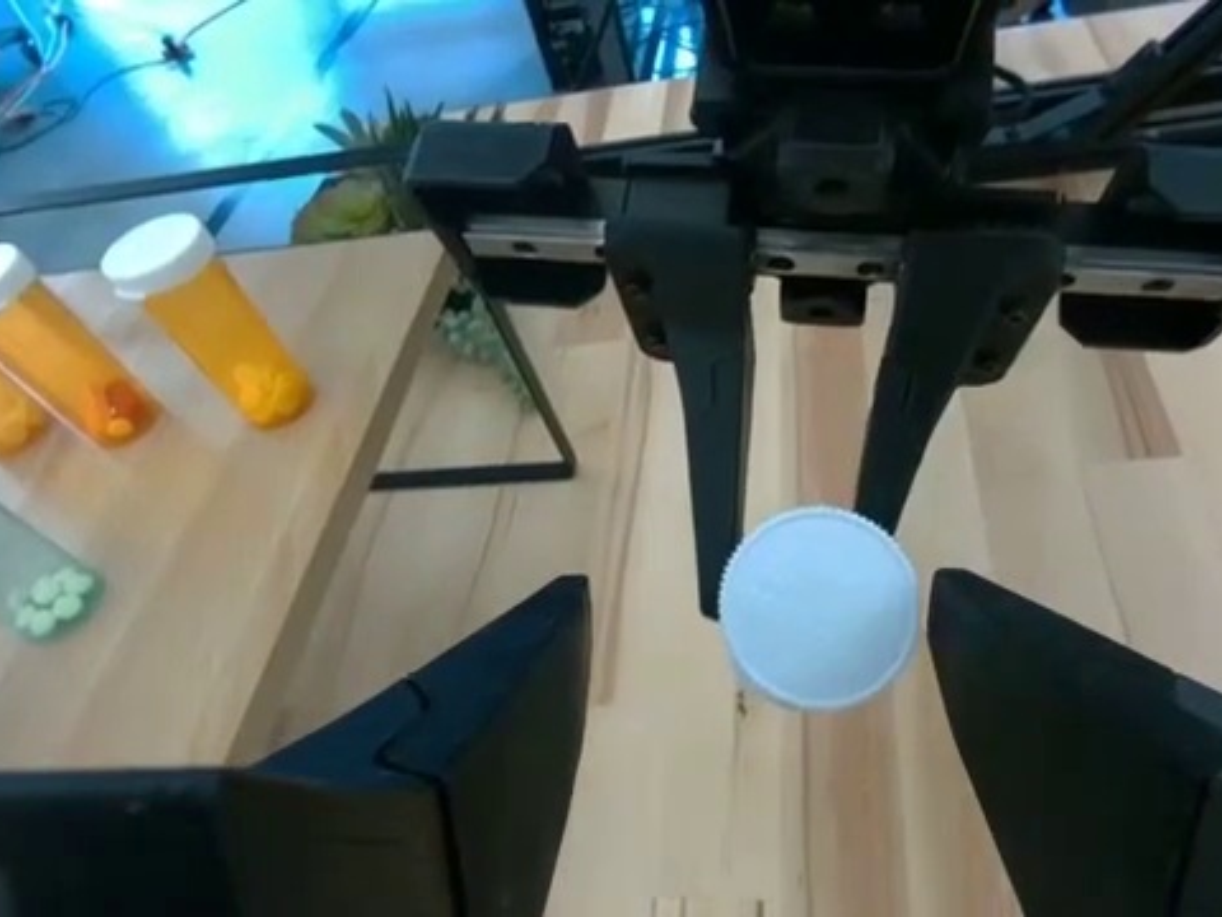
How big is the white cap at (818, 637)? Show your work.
Real span ≈ 2.6 cm
Edge pixels: (818, 508), (818, 709)
Span in the image = 709 - 508 = 201 px
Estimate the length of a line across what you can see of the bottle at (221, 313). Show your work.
Real span ≈ 2.3 cm
Edge pixels: (184, 351), (244, 291)
Span in the image = √((244 - 184)² + (351 - 291)²) = 85 px
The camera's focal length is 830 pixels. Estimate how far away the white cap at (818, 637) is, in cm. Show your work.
Depth = focal length × real span / span in the image = 830 × 2.6 / 201 = 10.7 cm
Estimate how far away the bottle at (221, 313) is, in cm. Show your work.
Depth = focal length × real span / span in the image = 830 × 2.3 / 85 = 22.5 cm
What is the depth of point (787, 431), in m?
0.404
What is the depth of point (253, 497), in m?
0.234
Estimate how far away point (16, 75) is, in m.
3.201
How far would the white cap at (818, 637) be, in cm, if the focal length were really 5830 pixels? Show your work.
Depth = focal length × real span / span in the image = 5830 × 2.6 / 201 = 75.4 cm
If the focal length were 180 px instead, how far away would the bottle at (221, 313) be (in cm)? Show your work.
Depth = focal length × real span / span in the image = 180 × 2.3 / 85 = 4.9 cm
